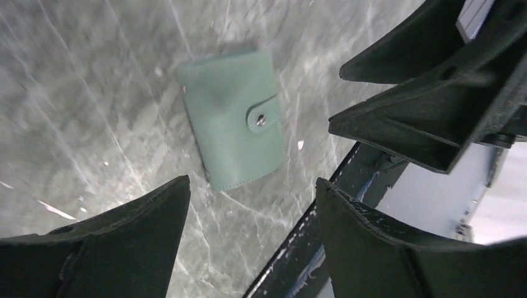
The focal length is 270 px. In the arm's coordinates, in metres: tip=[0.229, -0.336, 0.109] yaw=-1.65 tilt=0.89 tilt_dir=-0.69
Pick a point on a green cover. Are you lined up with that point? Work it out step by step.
Green cover: at (229, 82)
Going straight down, the gripper lands at: (192, 153)
Offset right in the image ~ 0.026 m
Offset up in the image ~ 0.058 m
Image right, in the arm's axes = (cos(yaw), sin(yaw)) = (cos(-1.65), sin(-1.65)) = (-0.079, -0.997)
Image up, in the arm's axes = (-sin(yaw), cos(yaw)) = (0.997, -0.079)
Move = offset right * image right + offset up * image up = 0.026 * (-0.079, -0.997) + 0.058 * (0.997, -0.079) = (0.056, -0.031) m
New position = tip + move = (0.229, -0.336) + (0.056, -0.031) = (0.285, -0.367) m
Length of the move = sqrt(0.056**2 + (-0.031)**2) = 0.064 m
Lined up (within 0.02 m)? 0.064 >= 0.02, so no
